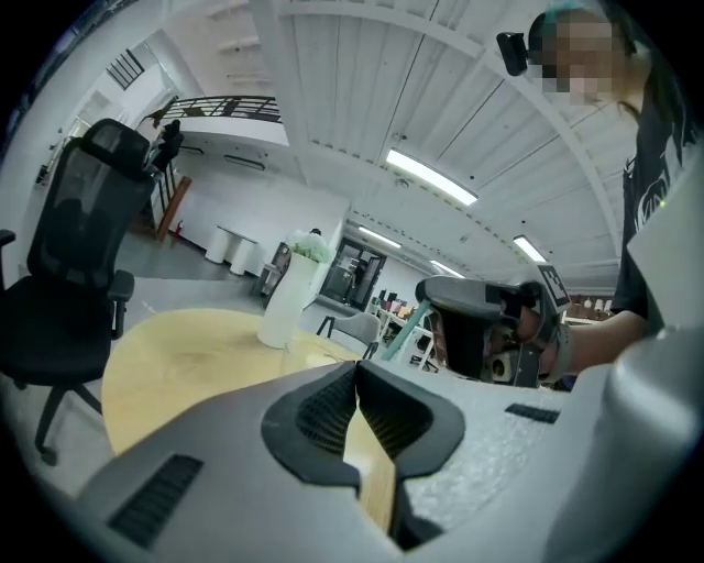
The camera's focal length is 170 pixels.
How far is the point at column 316, row 156 from me, looking through this camera? Use m. Roughly is fine. Number only.
Answer: 2.6
If I'm looking through this camera, how far away is the point at column 337, row 209? Use m. Roughly is fine. Number only.
Answer: 3.5
depth from camera for the point at column 328, row 169
Use m. Roughly is fine. Number only.
Answer: 2.9
